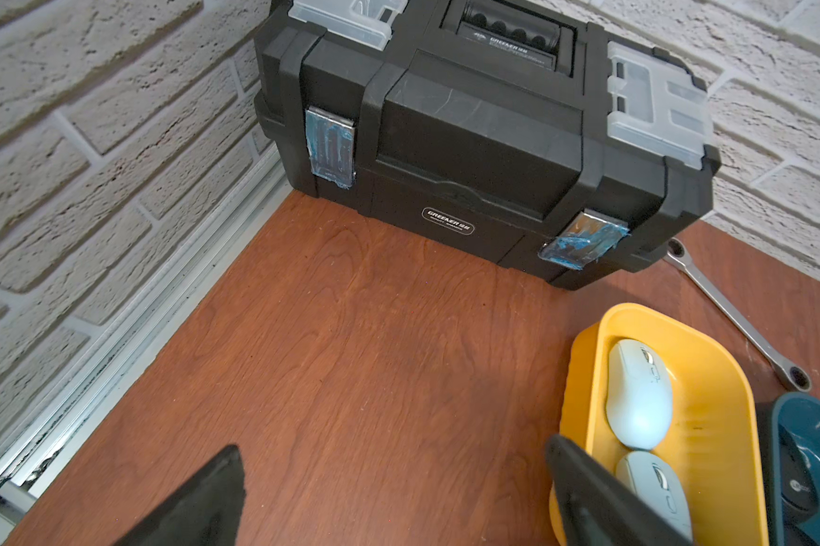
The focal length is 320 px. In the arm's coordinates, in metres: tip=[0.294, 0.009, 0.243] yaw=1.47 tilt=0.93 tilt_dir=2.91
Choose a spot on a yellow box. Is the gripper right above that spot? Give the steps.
Yellow box: pixel (710, 445)
Where the gripper would land: (362, 434)
Gap right in the image ≈ 0.359 m
Gap up in the image ≈ -0.012 m
Image right, in the arm's axes = (cos(yaw), sin(yaw)) = (cos(1.47), sin(1.47)) = (0.101, 0.995)
Image up, in the arm's axes = (-sin(yaw), cos(yaw)) = (-0.995, 0.101)
Move = gap right × image right + gap up × image up = 0.359 × (0.101, 0.995) + (-0.012) × (-0.995, 0.101) = (0.048, 0.356) m
Target = tip + move = (0.294, 0.009) + (0.048, 0.356) = (0.342, 0.365) m
Length of the move = √(0.048² + 0.356²) = 0.359 m
Lined up (within 0.02 m)? 0.359 ≥ 0.02, so no
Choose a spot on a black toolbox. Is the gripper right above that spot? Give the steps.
Black toolbox: pixel (453, 109)
Where the gripper would land: (362, 434)
Gap right in the image ≈ 0.053 m
Gap up in the image ≈ 0.222 m
Image right, in the arm's axes = (cos(yaw), sin(yaw)) = (cos(1.47), sin(1.47)) = (0.101, 0.995)
Image up, in the arm's axes = (-sin(yaw), cos(yaw)) = (-0.995, 0.101)
Move = gap right × image right + gap up × image up = 0.053 × (0.101, 0.995) + 0.222 × (-0.995, 0.101) = (-0.216, 0.075) m
Target = tip + move = (0.294, 0.009) + (-0.216, 0.075) = (0.078, 0.084) m
Length of the move = √((-0.216)² + 0.075²) = 0.229 m
Lined up (within 0.02 m)? 0.229 ≥ 0.02, so no
